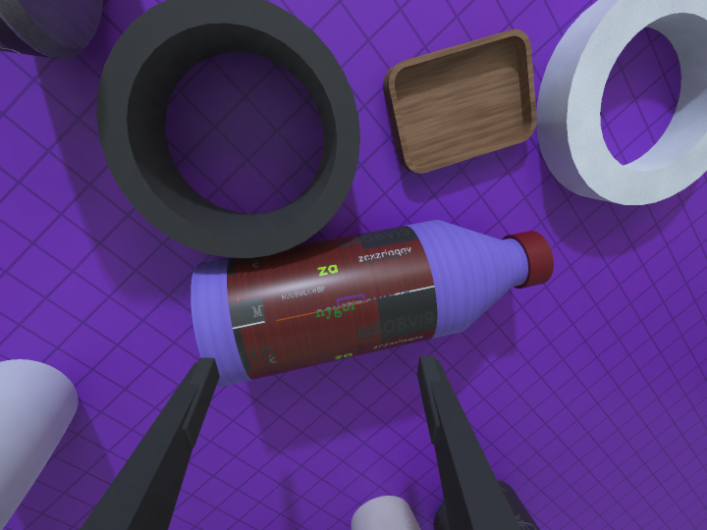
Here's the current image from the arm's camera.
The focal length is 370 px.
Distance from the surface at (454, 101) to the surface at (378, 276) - 106 mm
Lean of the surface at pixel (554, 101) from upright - 0°
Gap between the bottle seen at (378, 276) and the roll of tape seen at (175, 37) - 4 mm
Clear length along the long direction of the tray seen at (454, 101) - 70 mm
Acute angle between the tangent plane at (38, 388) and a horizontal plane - 85°
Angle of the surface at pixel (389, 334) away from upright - 71°
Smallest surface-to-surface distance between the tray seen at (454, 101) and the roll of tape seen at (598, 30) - 7 mm
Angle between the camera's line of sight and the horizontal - 68°
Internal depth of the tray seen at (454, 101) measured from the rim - 8 mm
